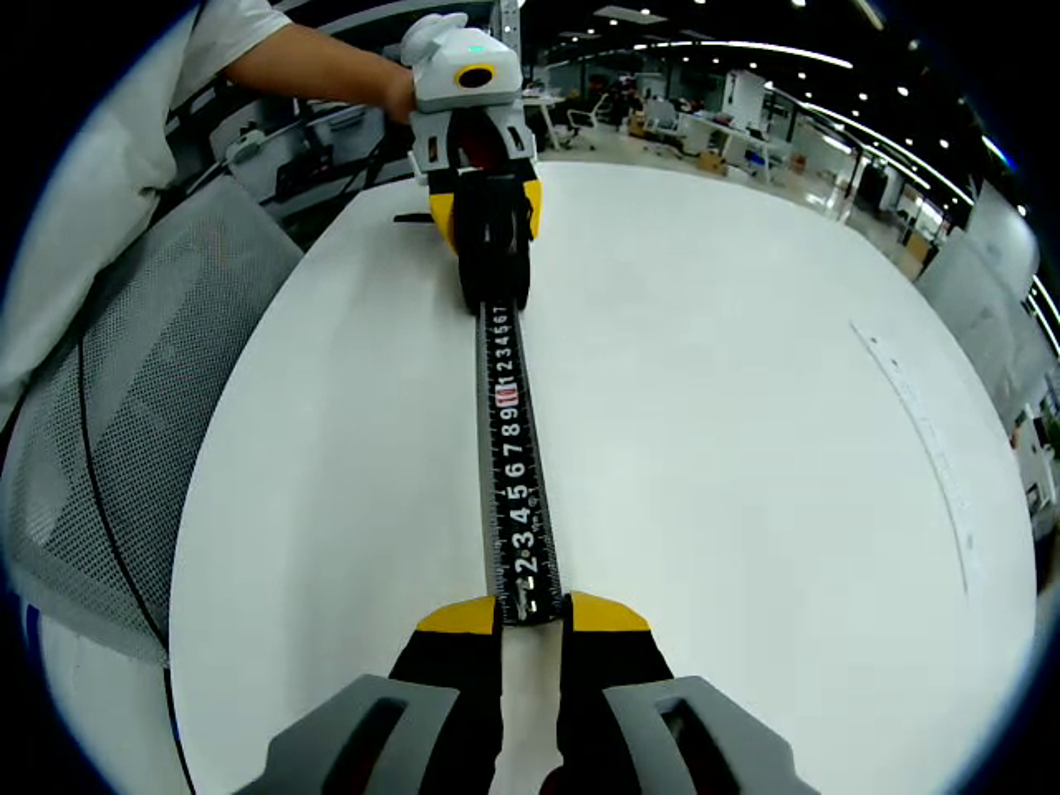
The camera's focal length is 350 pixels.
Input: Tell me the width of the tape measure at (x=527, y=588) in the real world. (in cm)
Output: 2.6 cm.
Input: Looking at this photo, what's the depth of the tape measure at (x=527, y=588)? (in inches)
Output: 4.5 in.
